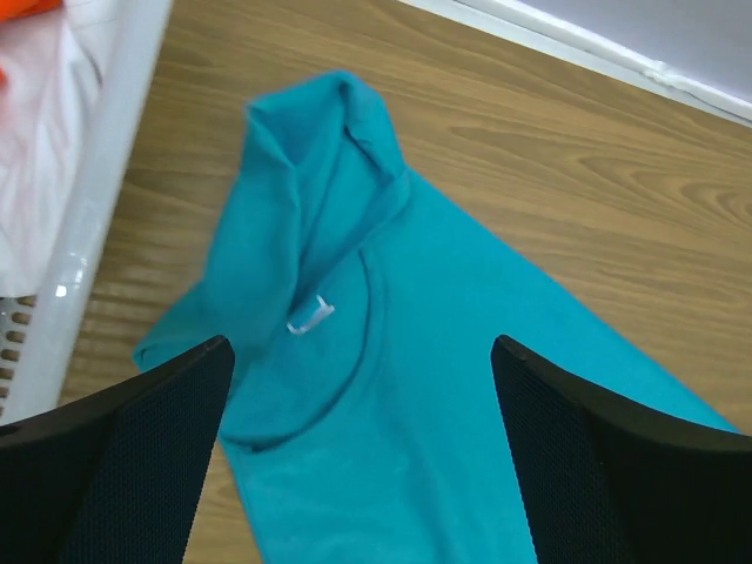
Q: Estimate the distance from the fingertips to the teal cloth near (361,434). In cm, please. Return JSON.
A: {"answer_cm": 14.7}
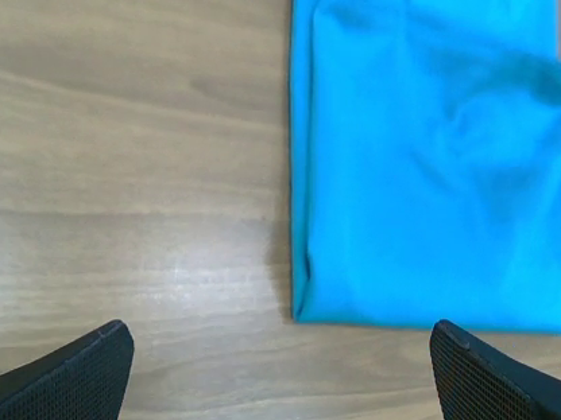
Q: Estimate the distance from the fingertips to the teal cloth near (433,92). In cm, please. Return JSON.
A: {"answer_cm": 23.5}
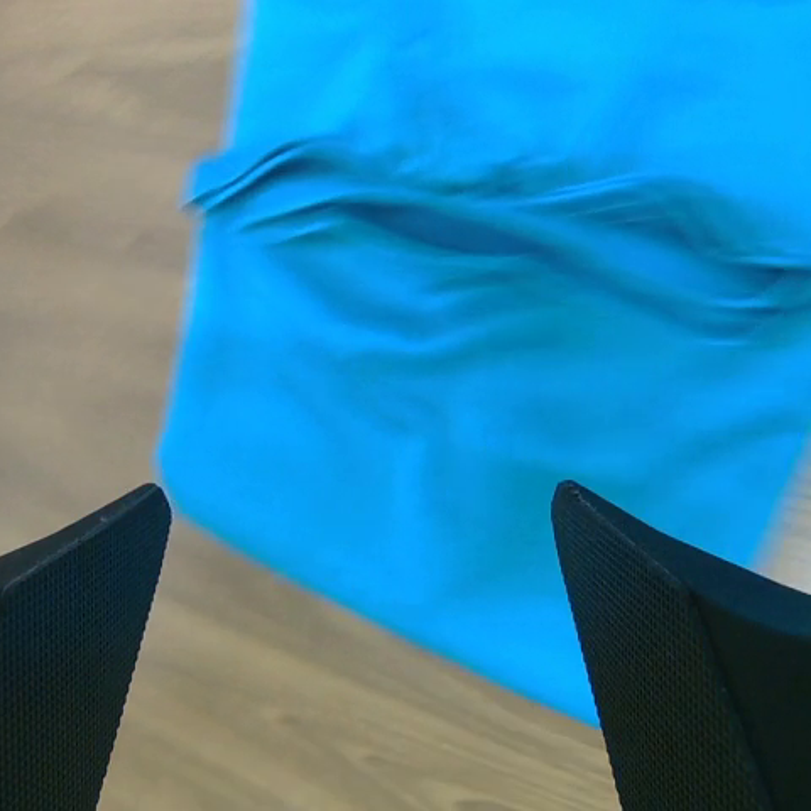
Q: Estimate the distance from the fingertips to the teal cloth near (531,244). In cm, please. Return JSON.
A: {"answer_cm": 11.6}
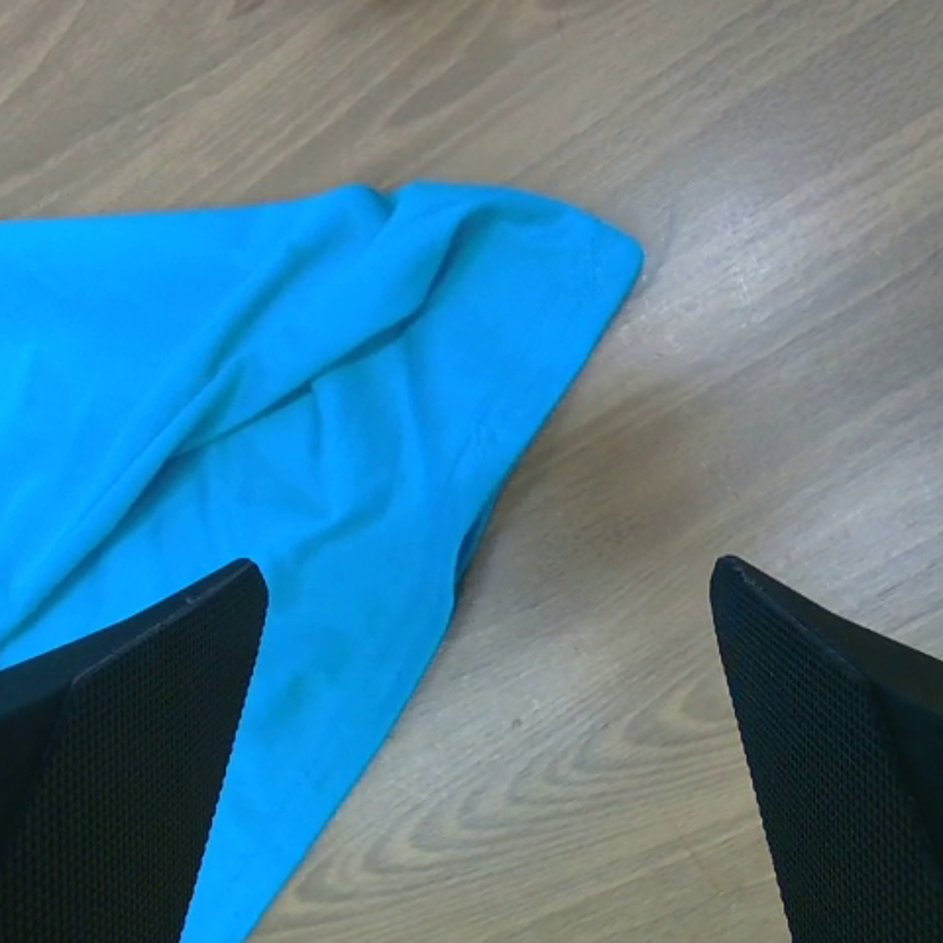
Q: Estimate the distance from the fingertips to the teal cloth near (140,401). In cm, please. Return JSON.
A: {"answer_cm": 17.3}
